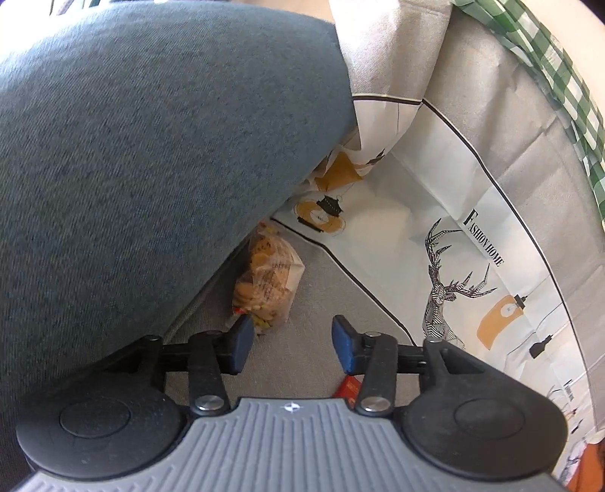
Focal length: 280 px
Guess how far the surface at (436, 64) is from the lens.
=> 0.270 meters
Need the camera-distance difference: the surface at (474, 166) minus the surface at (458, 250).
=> -0.085 meters
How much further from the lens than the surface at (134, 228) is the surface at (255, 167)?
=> 0.054 meters
